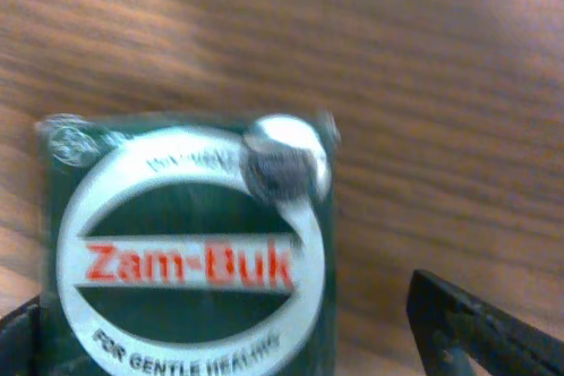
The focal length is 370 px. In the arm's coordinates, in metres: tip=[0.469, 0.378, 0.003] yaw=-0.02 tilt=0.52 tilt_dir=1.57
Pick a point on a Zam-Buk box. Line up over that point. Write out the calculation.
Zam-Buk box: at (189, 297)
Spot straight below the gripper: (229, 313)
Offset right in the picture ≈ -0.007 m
Offset up in the picture ≈ 0.008 m
Picture right, in the arm's axes = (cos(yaw), sin(yaw)) = (cos(-0.02), sin(-0.02)) = (1.000, -0.020)
Picture up, in the arm's axes = (-sin(yaw), cos(yaw)) = (0.020, 1.000)
Move = offset right * picture right + offset up * picture up = -0.007 * (1.000, -0.020) + 0.008 * (0.020, 1.000) = (-0.007, 0.008) m
Goal = tip + move = (0.469, 0.378) + (-0.007, 0.008) = (0.462, 0.386) m
Distance to move = sqrt((-0.007)^2 + 0.008^2) = 0.011 m
Lined up to begin with (within 0.02 m)? 0.011 < 0.02, so yes
